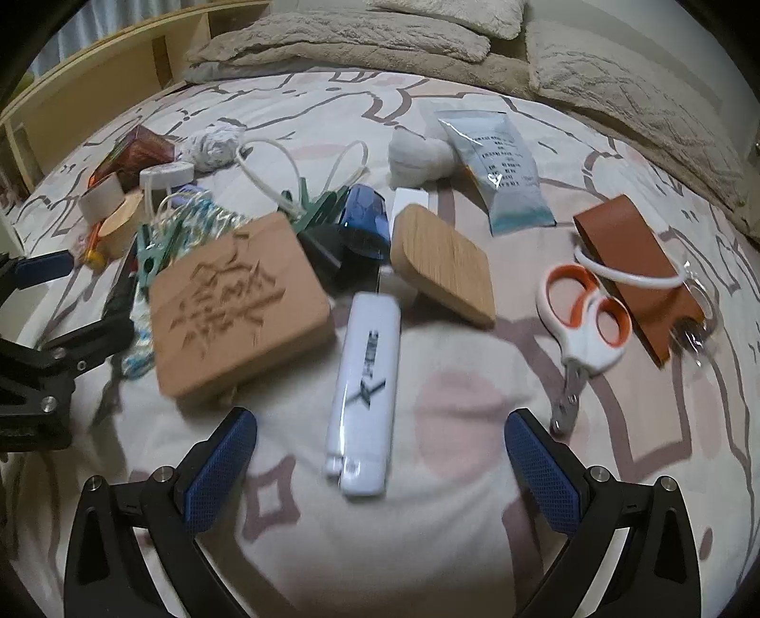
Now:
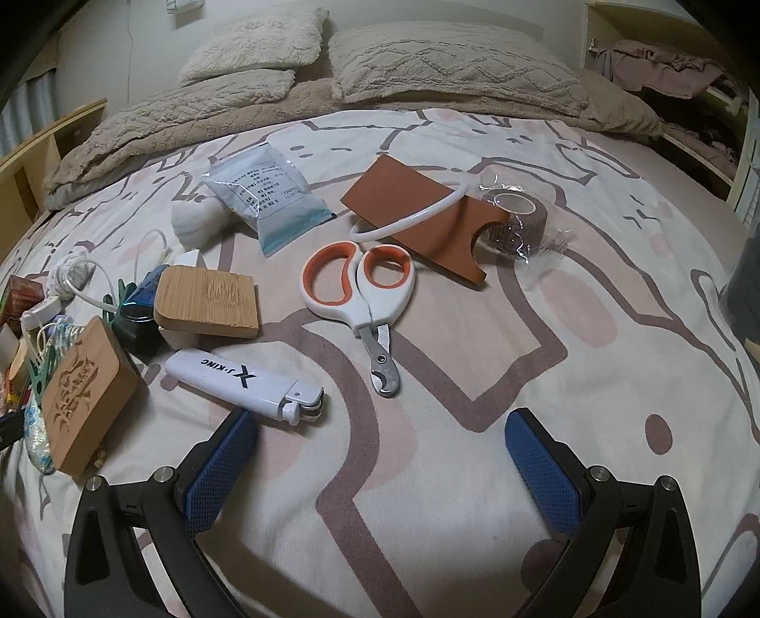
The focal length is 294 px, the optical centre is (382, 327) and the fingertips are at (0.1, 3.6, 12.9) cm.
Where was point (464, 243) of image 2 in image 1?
[666, 324]
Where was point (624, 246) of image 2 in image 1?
[743, 375]
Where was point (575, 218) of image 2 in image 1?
[722, 330]
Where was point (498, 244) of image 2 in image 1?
[678, 331]
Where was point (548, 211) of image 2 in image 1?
[717, 320]
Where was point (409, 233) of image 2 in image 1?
[631, 290]
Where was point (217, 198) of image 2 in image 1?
[451, 146]
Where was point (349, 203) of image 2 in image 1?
[585, 226]
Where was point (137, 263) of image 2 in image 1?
[336, 168]
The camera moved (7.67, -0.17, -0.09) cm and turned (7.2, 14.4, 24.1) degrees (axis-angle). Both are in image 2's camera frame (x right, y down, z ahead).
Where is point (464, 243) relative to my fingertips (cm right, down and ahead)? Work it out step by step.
In image 1: (666, 324)
Lens distortion: too large to triangulate
Estimated depth ≈ 15.1 cm
Right of the camera ≈ 4.5 cm
Down from the camera ≈ -4.6 cm
From the fingertips = (right, down, depth) − fingertips = (4.5, -4.6, 15.1) − (0.1, 3.6, 12.9) = (4.4, -8.2, 2.2) cm
Between the fingers? no
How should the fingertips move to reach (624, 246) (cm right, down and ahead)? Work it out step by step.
In image 1: (743, 375)
Lens distortion: too large to triangulate
Estimated depth ≈ 17.4 cm
Right of the camera ≈ 19.9 cm
Down from the camera ≈ -6.7 cm
From the fingertips = (right, down, depth) − fingertips = (19.9, -6.7, 17.4) − (0.1, 3.6, 12.9) = (19.8, -10.3, 4.5) cm
Between the fingers? no
